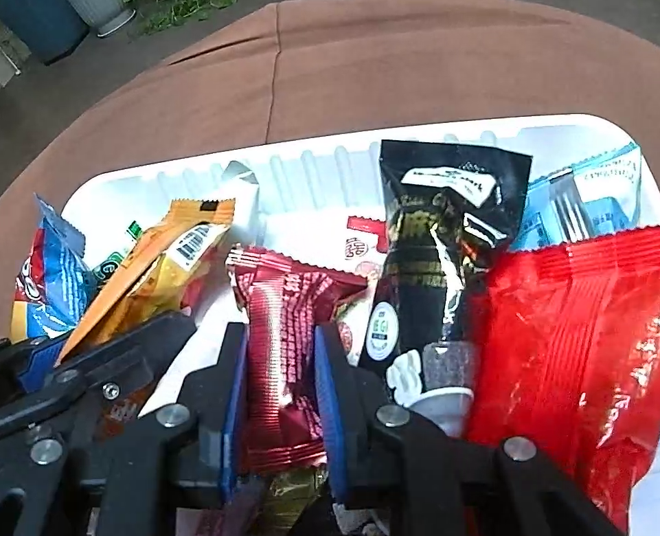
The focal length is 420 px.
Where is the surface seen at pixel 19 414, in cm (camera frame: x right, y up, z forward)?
(-8.0, -4.1, 8.4)

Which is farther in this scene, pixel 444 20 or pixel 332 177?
pixel 444 20

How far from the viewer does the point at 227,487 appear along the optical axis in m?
0.063

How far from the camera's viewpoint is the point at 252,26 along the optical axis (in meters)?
0.263

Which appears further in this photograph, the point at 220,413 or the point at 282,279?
the point at 282,279

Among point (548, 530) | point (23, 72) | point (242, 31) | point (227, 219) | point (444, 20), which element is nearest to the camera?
point (548, 530)

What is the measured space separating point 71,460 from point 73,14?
7.121 ft

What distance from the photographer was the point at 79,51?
1.609 meters

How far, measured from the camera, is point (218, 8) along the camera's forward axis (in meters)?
1.344

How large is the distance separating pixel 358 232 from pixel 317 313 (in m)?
0.051

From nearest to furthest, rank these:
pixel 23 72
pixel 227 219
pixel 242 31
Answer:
pixel 227 219 < pixel 242 31 < pixel 23 72

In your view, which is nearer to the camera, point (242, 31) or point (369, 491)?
point (369, 491)

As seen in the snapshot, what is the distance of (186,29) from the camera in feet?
4.335

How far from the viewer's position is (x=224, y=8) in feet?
4.361

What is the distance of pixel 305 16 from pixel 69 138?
0.202 metres

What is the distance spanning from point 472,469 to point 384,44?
22.3cm

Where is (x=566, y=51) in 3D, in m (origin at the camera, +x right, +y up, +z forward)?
(0.134, 0.113, 0.182)

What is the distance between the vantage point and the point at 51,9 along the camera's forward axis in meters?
1.346

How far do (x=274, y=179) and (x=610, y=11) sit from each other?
1.256 m

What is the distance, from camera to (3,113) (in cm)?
158.9

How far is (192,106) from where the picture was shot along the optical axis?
237 mm

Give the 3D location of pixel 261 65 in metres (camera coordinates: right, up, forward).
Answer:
(-0.041, 0.126, 0.239)

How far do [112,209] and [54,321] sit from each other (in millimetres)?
61
